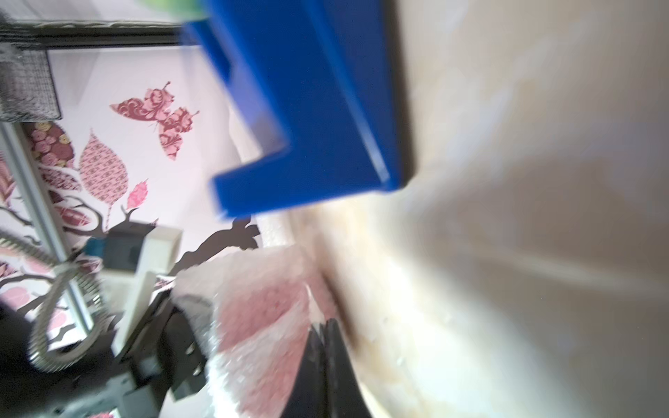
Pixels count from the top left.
Input: Is distance camera to the surface at x=461, y=201 smaller than 40 millimetres?
Output: no
Input: How far is the surface at x=433, y=322 from where the picture was taken?
Output: I'd estimate 102 millimetres.
Input: 400 millimetres: is the surface at x=205, y=140 farther than that from the camera?
Output: yes
Input: Please give distance of the surface at x=205, y=140 from the surface at x=461, y=201.
Output: It comes to 716 millimetres.
Input: Can you tell how far the surface at x=139, y=114 is from the camera?
Output: 593 millimetres or so.
